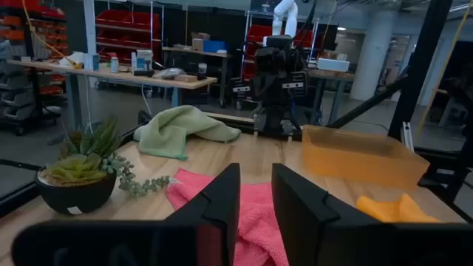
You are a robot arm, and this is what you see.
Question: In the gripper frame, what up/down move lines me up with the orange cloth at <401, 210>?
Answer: 19.6 cm down

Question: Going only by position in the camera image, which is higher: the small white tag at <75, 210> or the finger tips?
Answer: the finger tips

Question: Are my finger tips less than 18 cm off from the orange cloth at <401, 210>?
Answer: no

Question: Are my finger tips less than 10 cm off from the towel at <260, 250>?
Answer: no

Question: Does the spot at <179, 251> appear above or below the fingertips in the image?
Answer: below

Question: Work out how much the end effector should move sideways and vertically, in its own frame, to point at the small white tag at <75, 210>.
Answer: 23.9 cm left, then 15.6 cm down

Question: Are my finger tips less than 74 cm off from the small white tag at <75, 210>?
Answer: yes

